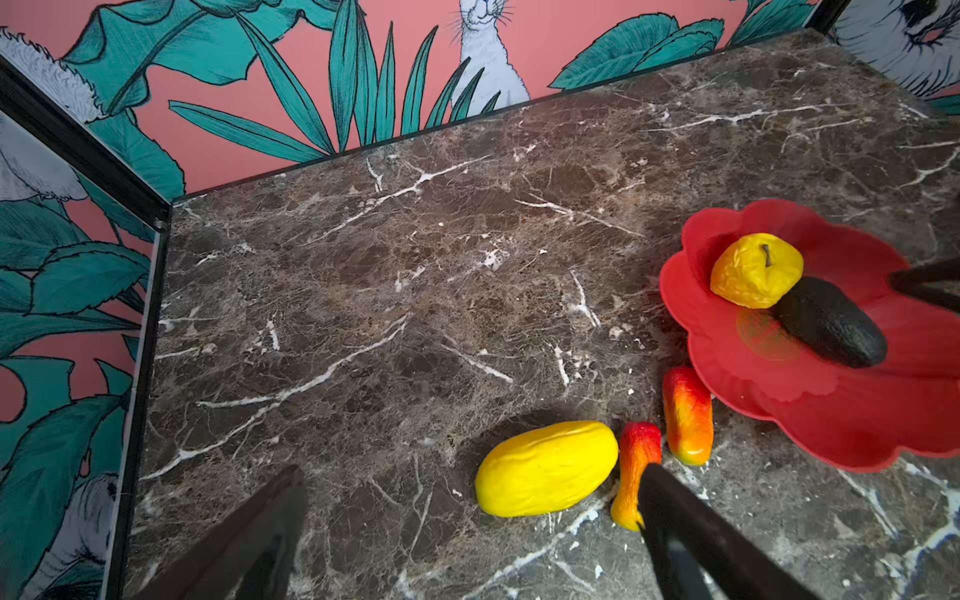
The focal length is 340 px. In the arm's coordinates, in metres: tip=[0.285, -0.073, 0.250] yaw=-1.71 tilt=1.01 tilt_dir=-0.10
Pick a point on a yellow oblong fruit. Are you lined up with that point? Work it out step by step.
Yellow oblong fruit: at (545, 469)
Spot straight below the gripper: (484, 500)
Error right in the picture ≈ 0.050 m
Error up in the picture ≈ 0.019 m
Picture right, in the arm's axes = (cos(yaw), sin(yaw)) = (cos(-1.71), sin(-1.71)) = (-0.139, -0.990)
Picture up, in the arm's axes = (-sin(yaw), cos(yaw)) = (0.990, -0.139)
Move = error right × picture right + error up × picture up = 0.050 × (-0.139, -0.990) + 0.019 × (0.990, -0.139) = (0.012, -0.052) m
Goal = tip + move = (0.285, -0.073) + (0.012, -0.052) = (0.297, -0.125) m
Distance to move = √(0.012² + (-0.052)²) = 0.053 m
Lined up (within 0.02 m)? 0.053 ≥ 0.02, so no
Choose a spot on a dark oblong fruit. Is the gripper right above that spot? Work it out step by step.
Dark oblong fruit: at (831, 322)
Spot straight below the gripper: (484, 500)
Error right in the picture ≈ 0.319 m
Error up in the picture ≈ 0.129 m
Picture right, in the arm's axes = (cos(yaw), sin(yaw)) = (cos(-1.71), sin(-1.71)) = (-0.139, -0.990)
Picture up, in the arm's axes = (-sin(yaw), cos(yaw)) = (0.990, -0.139)
Move = error right × picture right + error up × picture up = 0.319 × (-0.139, -0.990) + 0.129 × (0.990, -0.139) = (0.083, -0.334) m
Goal = tip + move = (0.285, -0.073) + (0.083, -0.334) = (0.368, -0.407) m
Distance to move = √(0.083² + (-0.334)²) = 0.344 m
Lined up (within 0.02 m)? 0.344 ≥ 0.02, so no
